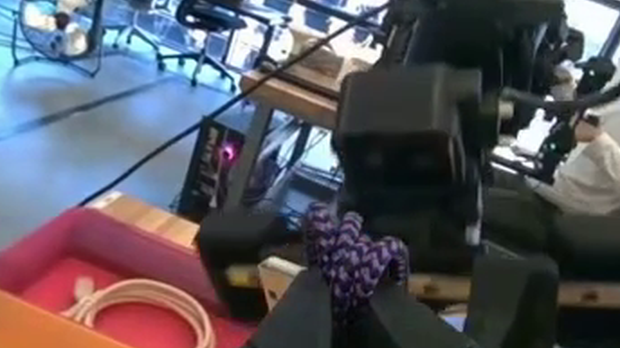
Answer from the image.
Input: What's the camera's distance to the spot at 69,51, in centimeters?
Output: About 409.3 cm.
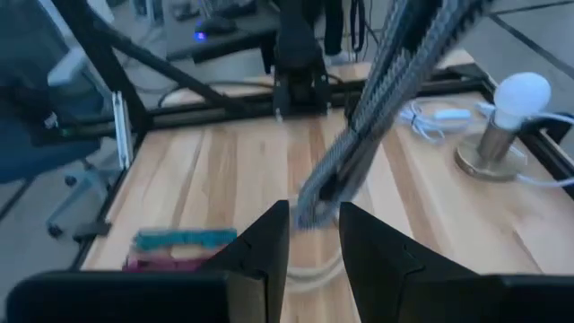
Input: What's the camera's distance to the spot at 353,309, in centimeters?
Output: About 34.0 cm.
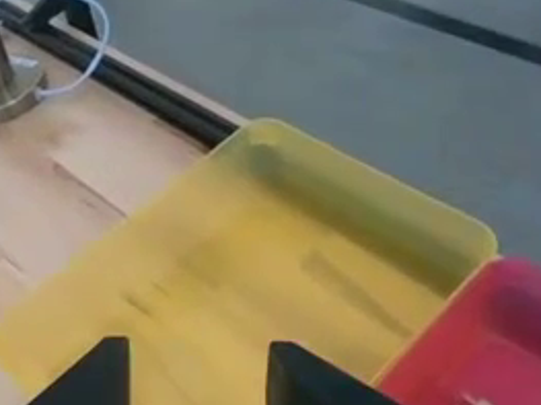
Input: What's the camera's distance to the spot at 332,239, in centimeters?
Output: About 48.5 cm.
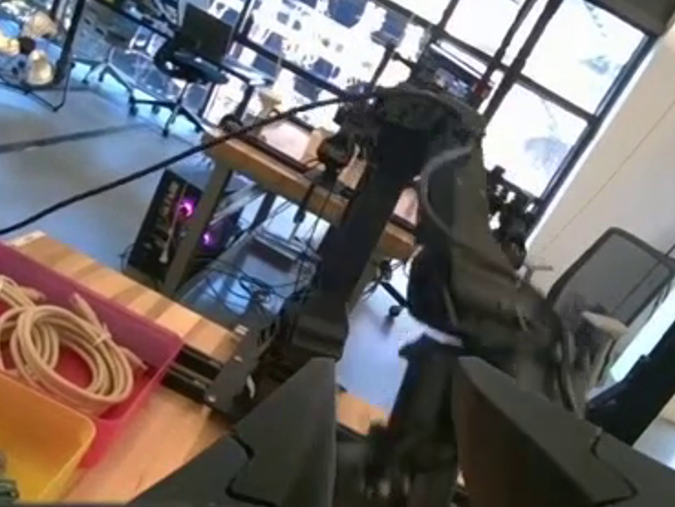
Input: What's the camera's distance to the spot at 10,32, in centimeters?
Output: About 392.0 cm.
